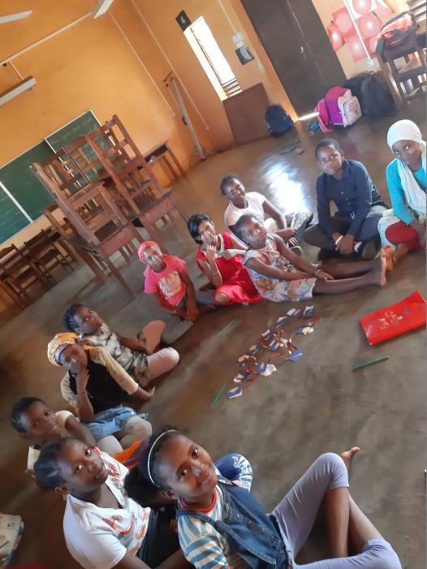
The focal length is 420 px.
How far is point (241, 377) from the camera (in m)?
2.979
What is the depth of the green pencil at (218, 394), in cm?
295.7
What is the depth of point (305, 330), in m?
2.957
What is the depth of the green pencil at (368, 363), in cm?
240.4
